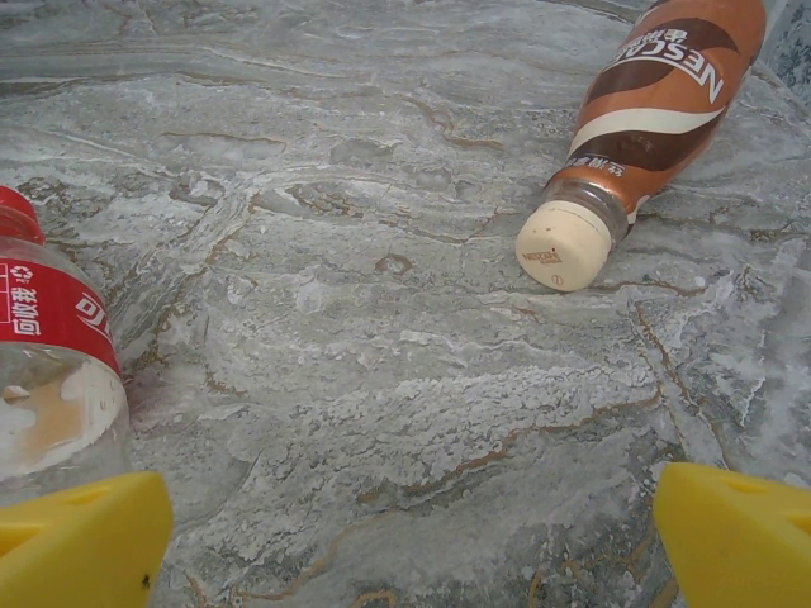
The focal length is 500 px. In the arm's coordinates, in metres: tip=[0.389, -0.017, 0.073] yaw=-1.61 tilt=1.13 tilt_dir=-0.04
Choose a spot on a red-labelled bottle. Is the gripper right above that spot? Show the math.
Red-labelled bottle: at (44, 342)
Going straight down, the gripper lands at: (412, 560)
Offset right in the image ≈ -0.092 m
Offset up in the image ≈ 0.039 m
Image right, in the arm's axes = (cos(yaw), sin(yaw)) = (cos(-1.61), sin(-1.61)) = (-0.039, -0.999)
Image up, in the arm's axes = (-sin(yaw), cos(yaw)) = (0.999, -0.039)
Move = offset right · image right + offset up · image up = -0.092 · (-0.039, -0.999) + 0.039 · (0.999, -0.039) = (0.043, 0.090) m
New position = tip + move = (0.389, -0.017) + (0.043, 0.090) = (0.432, 0.073) m
Distance to move = √(0.043² + 0.090²) = 0.100 m
Lined up (within 0.02 m)? 0.100 ≥ 0.02, so no
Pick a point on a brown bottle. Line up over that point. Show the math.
Brown bottle: at (659, 89)
Going straight down, the gripper lands at: (412, 560)
Offset right in the image ≈ 0.097 m
Offset up in the image ≈ 0.151 m
Image right, in the arm's axes = (cos(yaw), sin(yaw)) = (cos(-1.61), sin(-1.61)) = (-0.039, -0.999)
Image up, in the arm's axes = (-sin(yaw), cos(yaw)) = (0.999, -0.039)
Move = offset right · image right + offset up · image up = 0.097 · (-0.039, -0.999) + 0.151 · (0.999, -0.039) = (0.147, -0.103) m
New position = tip + move = (0.389, -0.017) + (0.147, -0.103) = (0.536, -0.120) m
Distance to move = √(0.147² + (-0.103)²) = 0.179 m
Lined up to begin with (within 0.02 m)? 0.179 ≥ 0.02, so no
